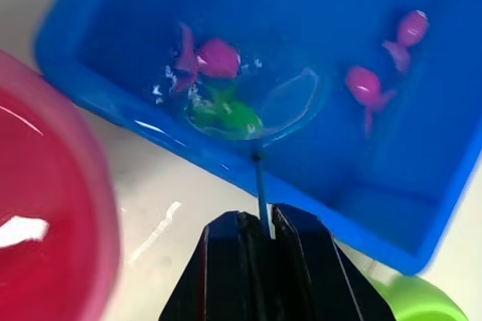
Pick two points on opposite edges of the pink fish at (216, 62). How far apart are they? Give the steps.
True size ~ 3.0 cm
Edges: (178, 57), (238, 66)
Size in the image = sqrt((238 - 178)**2 + (66 - 57)**2) = 61 px
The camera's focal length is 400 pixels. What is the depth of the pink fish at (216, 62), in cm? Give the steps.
Distance = focal length * true size / size in the image = 400 * 3.0 / 61 = 19.7 cm
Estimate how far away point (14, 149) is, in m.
0.164
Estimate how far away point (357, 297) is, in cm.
6.2
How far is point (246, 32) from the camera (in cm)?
19.8
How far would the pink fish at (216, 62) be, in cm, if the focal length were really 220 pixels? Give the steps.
Distance = focal length * true size / size in the image = 220 * 3.0 / 61 = 10.8 cm
